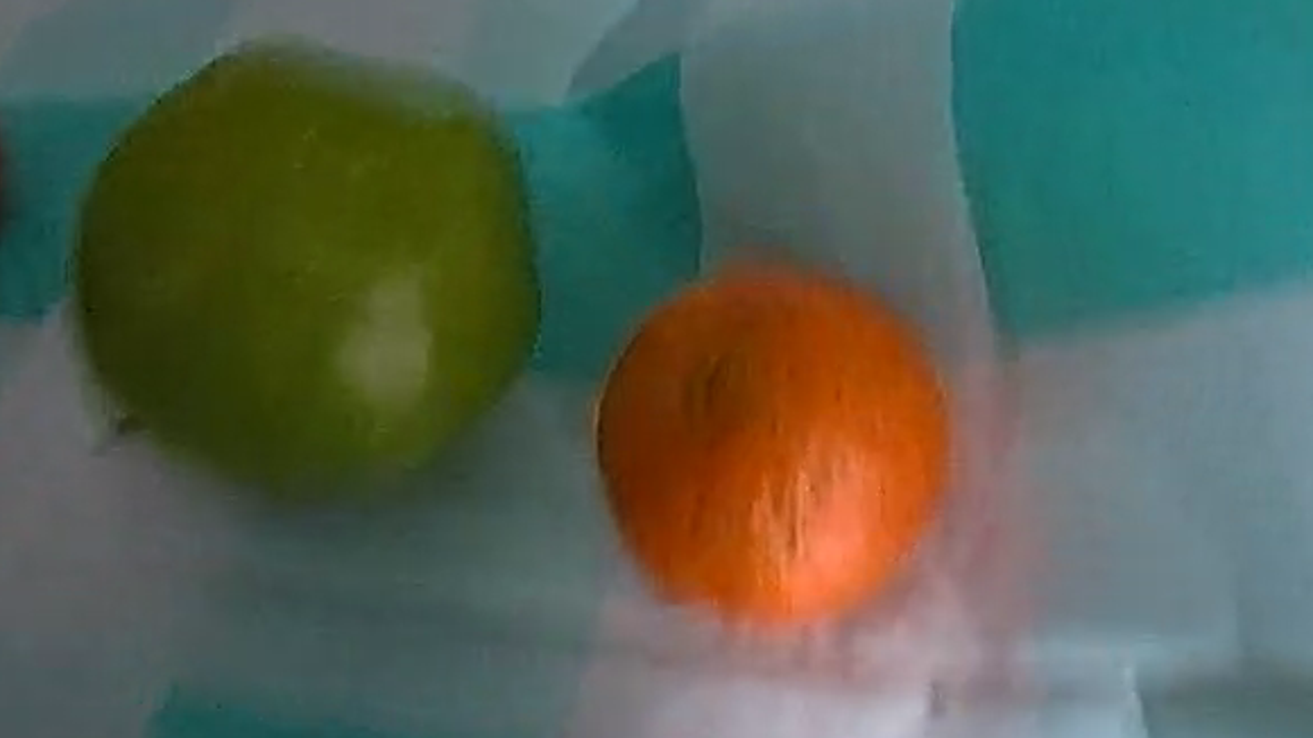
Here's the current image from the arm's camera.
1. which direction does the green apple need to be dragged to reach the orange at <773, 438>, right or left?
right
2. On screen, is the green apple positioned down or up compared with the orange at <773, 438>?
up
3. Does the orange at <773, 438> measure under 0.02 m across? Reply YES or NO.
NO
